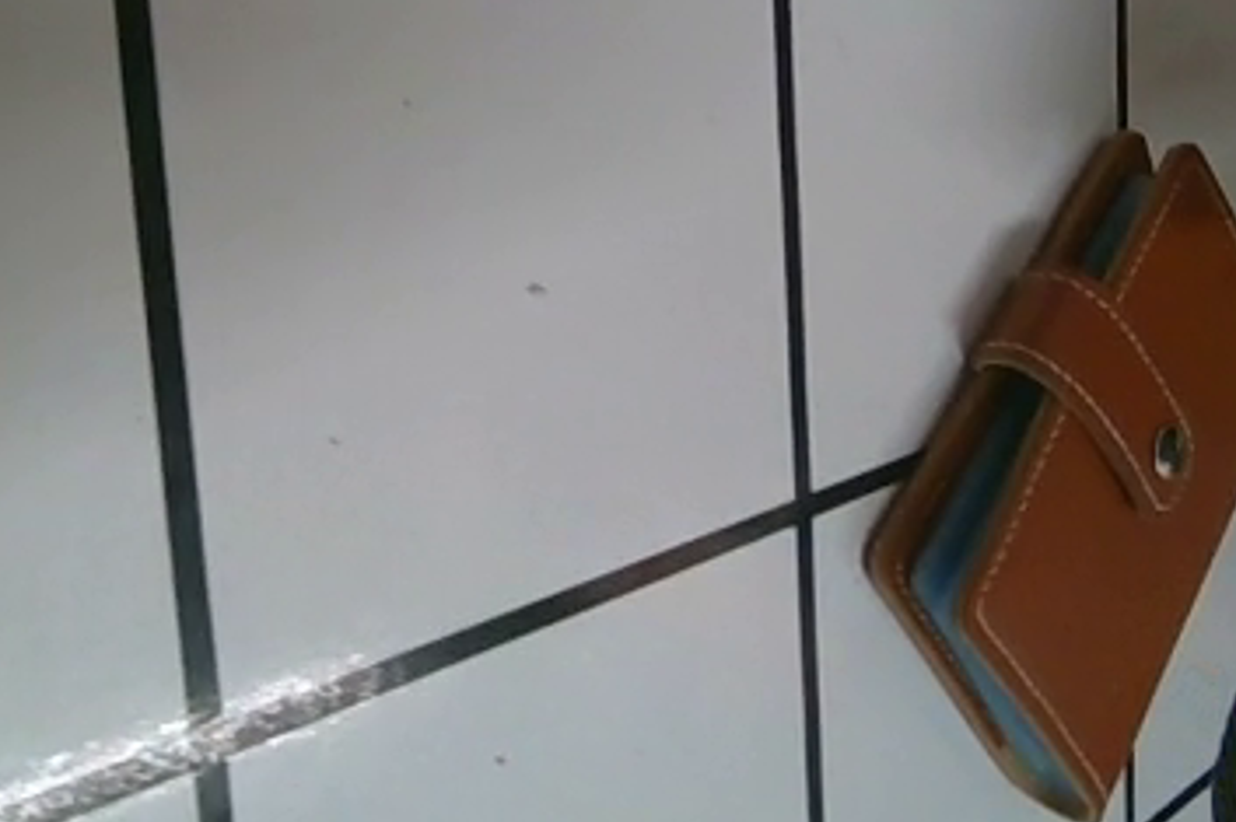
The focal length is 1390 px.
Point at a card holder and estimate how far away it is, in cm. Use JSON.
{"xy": [1041, 554], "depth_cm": 22.5}
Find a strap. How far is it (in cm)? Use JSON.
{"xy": [1055, 334], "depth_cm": 23.0}
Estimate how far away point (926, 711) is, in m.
0.236
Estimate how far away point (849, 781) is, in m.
0.223
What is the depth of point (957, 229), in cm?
23.4
